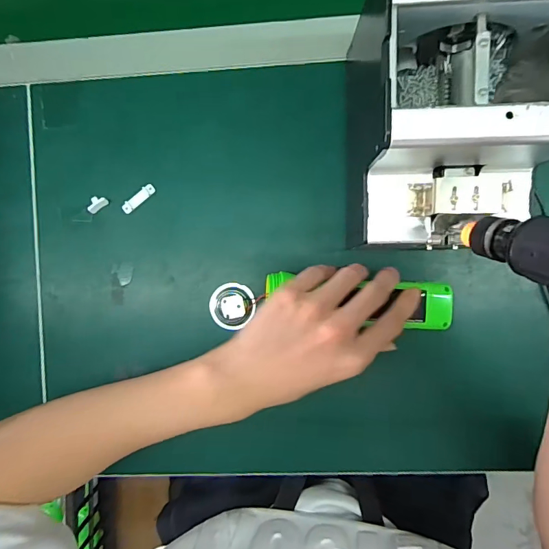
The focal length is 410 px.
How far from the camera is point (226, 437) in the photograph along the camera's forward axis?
0.40 m

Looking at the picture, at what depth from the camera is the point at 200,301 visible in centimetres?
39.8

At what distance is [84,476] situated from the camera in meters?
0.34

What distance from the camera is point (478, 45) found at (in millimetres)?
272

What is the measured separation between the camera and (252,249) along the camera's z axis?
0.40 metres

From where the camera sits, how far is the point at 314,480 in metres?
0.48

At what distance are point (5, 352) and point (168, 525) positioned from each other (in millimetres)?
278

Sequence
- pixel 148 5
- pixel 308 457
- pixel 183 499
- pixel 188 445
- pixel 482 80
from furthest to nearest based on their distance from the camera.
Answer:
pixel 148 5 > pixel 183 499 > pixel 308 457 > pixel 188 445 > pixel 482 80

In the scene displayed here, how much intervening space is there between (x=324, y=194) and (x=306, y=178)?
24 millimetres

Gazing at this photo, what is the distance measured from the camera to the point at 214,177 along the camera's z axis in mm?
399

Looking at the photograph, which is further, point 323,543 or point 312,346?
point 323,543

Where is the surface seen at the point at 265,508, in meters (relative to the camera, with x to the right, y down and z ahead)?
(-0.010, 0.261, 0.452)

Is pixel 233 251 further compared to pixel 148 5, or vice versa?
pixel 148 5

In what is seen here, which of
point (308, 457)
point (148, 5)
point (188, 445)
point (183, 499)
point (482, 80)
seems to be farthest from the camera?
point (148, 5)

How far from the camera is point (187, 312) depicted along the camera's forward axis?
397 millimetres

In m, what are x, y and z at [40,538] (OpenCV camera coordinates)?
(-0.182, 0.205, 0.303)

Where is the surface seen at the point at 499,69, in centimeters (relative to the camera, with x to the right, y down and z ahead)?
(17.2, -15.8, 33.6)

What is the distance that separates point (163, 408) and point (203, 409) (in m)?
0.03

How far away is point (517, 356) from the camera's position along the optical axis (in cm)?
39.2

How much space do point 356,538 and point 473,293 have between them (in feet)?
0.89

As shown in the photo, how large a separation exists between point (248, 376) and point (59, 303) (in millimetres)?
223

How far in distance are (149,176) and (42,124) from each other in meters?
0.12

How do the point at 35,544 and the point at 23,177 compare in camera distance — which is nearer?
the point at 35,544
